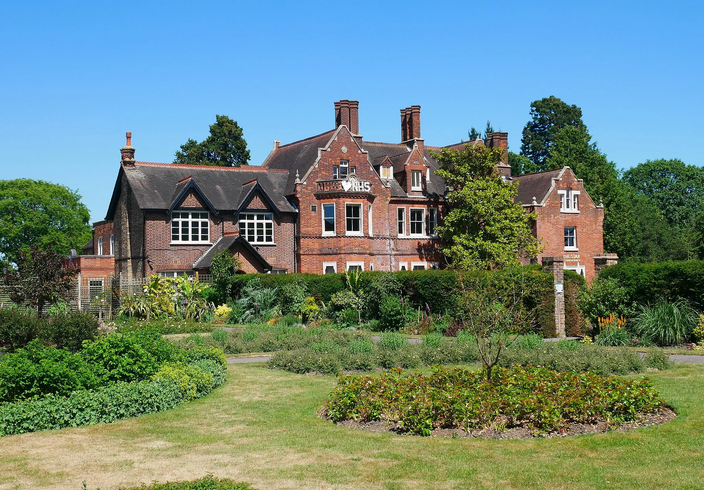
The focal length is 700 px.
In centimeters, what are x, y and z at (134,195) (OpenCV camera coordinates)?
(-1200, -275, 3859)

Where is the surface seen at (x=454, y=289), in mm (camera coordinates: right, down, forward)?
(3086, 1323, 21000)

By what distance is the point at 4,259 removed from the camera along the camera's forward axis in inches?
3108

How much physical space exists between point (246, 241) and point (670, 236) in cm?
4640

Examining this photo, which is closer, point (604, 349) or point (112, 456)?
point (112, 456)

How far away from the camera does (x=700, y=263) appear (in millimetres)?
21438

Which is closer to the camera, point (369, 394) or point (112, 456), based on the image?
point (112, 456)

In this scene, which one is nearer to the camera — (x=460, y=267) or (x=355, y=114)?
(x=460, y=267)

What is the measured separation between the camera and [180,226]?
39.1 m

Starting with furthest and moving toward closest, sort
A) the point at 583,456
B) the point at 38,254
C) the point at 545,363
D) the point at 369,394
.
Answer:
1. the point at 38,254
2. the point at 545,363
3. the point at 369,394
4. the point at 583,456

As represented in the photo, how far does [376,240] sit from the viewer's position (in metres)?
41.7

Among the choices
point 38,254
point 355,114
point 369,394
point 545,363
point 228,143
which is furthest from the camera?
point 228,143

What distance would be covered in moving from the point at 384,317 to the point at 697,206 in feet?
213

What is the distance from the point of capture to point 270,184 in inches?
1689

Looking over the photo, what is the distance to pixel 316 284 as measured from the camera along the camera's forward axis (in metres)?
32.6

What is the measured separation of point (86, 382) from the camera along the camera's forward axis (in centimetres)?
1207

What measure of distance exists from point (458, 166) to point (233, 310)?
1645cm

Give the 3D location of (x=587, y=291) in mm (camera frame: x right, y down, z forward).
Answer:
(8020, 1579, 23766)

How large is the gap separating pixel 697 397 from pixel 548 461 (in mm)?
5173

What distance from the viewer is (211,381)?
14.0 m

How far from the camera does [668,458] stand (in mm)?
8664

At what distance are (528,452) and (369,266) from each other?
31.9 metres

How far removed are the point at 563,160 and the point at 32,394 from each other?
55.9 metres
